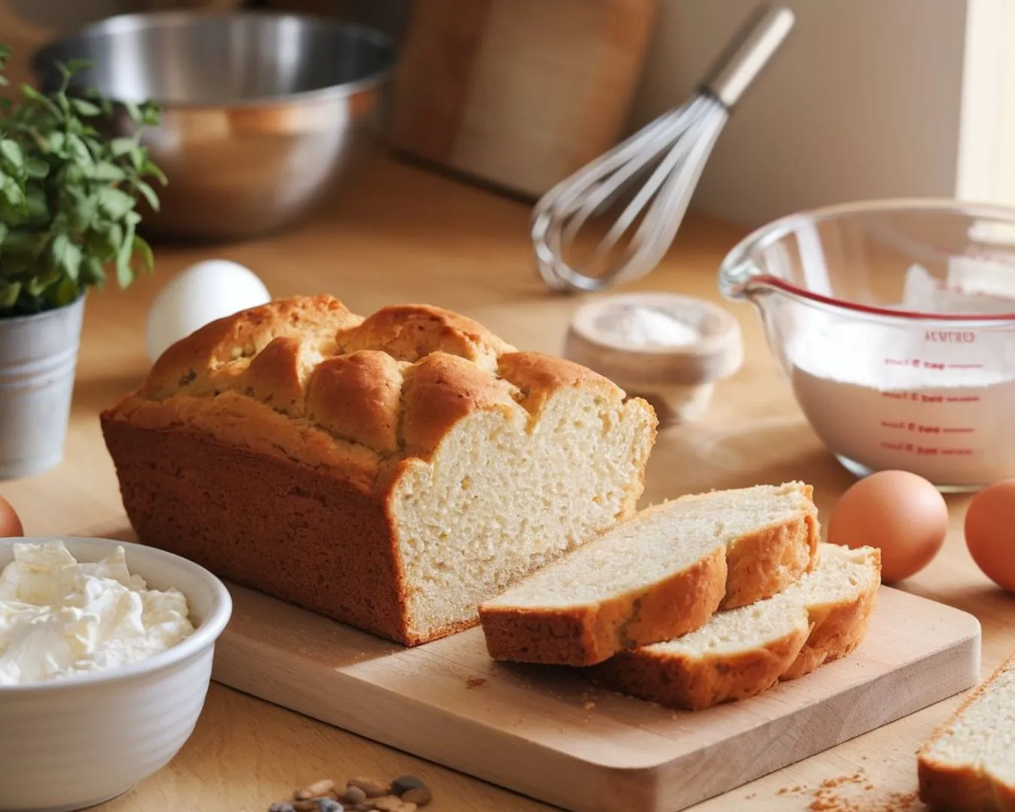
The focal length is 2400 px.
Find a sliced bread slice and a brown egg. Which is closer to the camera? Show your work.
Sliced bread slice: pixel (655, 577), depth ≈ 83.2 cm
Brown egg: pixel (892, 521), depth ≈ 91.9 cm
Comparison: 83.2 < 91.9
Closer to the camera: sliced bread slice
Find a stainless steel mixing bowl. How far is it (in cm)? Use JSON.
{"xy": [237, 109], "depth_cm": 125.4}
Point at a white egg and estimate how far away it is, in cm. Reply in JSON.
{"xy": [200, 301], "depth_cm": 110.1}
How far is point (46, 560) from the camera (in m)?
0.826
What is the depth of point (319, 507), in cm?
87.6
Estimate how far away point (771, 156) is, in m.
1.366
